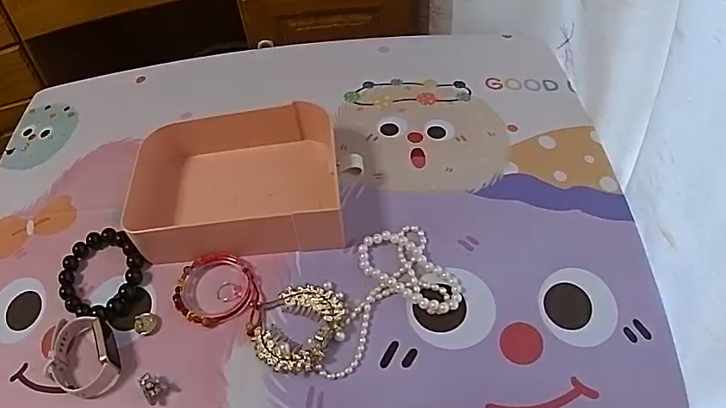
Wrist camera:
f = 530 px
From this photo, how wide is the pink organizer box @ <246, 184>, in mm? It measures about 186 mm.
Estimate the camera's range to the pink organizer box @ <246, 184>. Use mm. Looks like 471 mm.
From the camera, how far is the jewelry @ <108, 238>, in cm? It's roughly 45.7 cm from the lens.
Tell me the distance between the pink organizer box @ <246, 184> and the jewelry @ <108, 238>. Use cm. It's about 13.5 cm.
